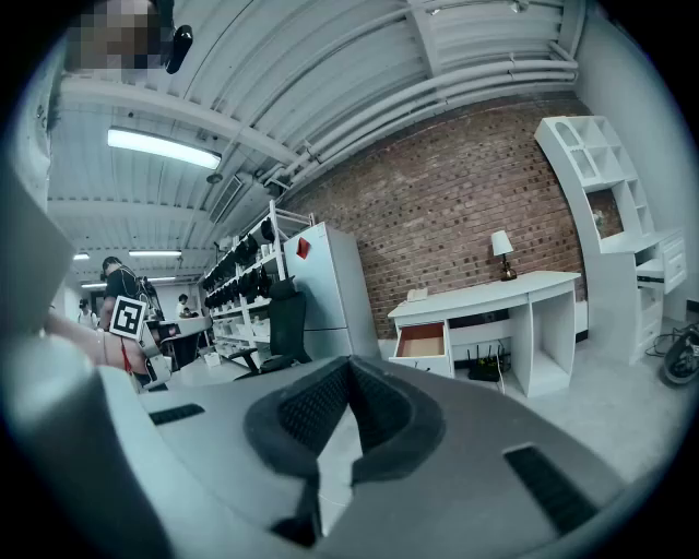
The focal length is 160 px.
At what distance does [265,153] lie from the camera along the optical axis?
1.567m

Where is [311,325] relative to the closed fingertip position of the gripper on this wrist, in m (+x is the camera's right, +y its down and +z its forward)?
(-0.302, 0.360, 1.244)

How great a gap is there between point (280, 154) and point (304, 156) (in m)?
0.369

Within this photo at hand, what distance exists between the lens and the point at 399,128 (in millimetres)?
1416

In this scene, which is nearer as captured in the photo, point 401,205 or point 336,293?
point 336,293

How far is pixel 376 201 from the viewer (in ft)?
5.370

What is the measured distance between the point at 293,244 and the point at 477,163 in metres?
1.860

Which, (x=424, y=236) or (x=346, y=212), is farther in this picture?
(x=346, y=212)

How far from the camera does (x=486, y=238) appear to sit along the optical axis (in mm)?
1141

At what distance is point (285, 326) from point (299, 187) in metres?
1.981

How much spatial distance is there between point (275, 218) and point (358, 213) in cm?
87.7

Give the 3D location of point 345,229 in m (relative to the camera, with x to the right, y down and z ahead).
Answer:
(-0.030, -0.545, 1.844)

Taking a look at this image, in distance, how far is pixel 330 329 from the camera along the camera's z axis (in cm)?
125.7

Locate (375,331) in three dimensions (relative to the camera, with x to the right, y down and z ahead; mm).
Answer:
(275, 554, 1630)

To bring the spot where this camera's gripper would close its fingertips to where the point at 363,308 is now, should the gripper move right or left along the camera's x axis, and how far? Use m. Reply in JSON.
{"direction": "right", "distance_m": 0.145}

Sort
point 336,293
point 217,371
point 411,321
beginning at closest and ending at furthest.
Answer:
point 411,321, point 336,293, point 217,371

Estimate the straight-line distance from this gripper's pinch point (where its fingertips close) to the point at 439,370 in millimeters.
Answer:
858

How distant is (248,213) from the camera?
245.2 centimetres

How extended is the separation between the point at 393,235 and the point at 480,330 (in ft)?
3.795

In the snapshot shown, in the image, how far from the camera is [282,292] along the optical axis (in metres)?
1.277

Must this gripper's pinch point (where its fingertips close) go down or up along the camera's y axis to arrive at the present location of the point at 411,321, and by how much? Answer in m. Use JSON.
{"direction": "down", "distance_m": 0.230}

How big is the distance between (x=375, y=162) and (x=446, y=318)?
1.718 metres

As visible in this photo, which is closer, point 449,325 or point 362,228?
point 449,325

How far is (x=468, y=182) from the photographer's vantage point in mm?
1170

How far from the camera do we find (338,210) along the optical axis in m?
1.887

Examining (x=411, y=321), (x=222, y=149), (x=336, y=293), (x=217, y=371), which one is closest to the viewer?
(x=411, y=321)

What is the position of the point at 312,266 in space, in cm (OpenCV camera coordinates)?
(-28.6, -8.4, 131.3)
